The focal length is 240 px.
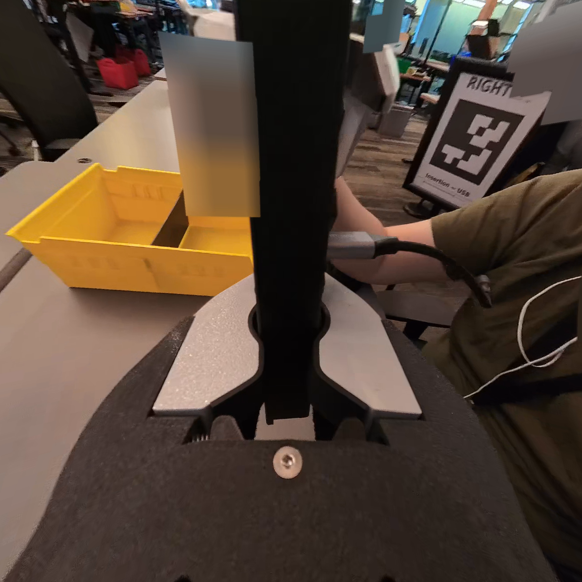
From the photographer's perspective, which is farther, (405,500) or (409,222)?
(409,222)

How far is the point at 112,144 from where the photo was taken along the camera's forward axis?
0.777 m

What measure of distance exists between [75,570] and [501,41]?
20.997 feet

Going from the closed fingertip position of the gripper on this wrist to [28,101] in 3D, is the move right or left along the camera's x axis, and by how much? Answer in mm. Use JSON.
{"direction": "left", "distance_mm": 931}

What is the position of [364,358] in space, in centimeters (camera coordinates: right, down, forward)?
(2.3, 2.1, 7.8)

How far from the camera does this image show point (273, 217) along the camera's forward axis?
2.49 inches

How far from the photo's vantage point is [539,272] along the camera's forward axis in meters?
0.293

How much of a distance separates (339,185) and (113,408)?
0.347 m

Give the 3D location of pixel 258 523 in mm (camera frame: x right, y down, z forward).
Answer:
(-6, 39, 41)

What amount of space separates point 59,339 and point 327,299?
37.9 cm

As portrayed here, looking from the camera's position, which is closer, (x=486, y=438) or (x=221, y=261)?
(x=486, y=438)

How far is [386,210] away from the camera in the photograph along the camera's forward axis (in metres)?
2.194

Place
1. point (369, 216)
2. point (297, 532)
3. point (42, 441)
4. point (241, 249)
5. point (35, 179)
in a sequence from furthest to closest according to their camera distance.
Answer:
point (35, 179)
point (241, 249)
point (369, 216)
point (42, 441)
point (297, 532)

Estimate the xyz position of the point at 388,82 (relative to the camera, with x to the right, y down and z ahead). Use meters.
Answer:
(0.034, -0.072, 0.085)

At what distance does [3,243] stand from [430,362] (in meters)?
0.764

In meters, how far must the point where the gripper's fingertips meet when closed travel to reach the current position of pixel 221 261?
0.206

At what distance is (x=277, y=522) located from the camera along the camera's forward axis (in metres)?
0.042

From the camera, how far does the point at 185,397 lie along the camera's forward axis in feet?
0.213

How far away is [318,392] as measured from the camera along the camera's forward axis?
0.238 feet

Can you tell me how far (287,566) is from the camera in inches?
1.48

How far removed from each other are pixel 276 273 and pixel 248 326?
1.09 inches

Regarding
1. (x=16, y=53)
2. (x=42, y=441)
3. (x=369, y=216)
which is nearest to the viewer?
(x=42, y=441)

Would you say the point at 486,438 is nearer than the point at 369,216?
Yes

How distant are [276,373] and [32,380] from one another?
13.68 inches

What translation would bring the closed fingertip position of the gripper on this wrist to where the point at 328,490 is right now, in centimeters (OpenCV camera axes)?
(0.8, 4.6, -9.9)

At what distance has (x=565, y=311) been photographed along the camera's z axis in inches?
10.84

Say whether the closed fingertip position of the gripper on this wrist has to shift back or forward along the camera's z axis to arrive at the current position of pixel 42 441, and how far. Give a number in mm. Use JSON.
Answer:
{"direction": "forward", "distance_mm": 98}
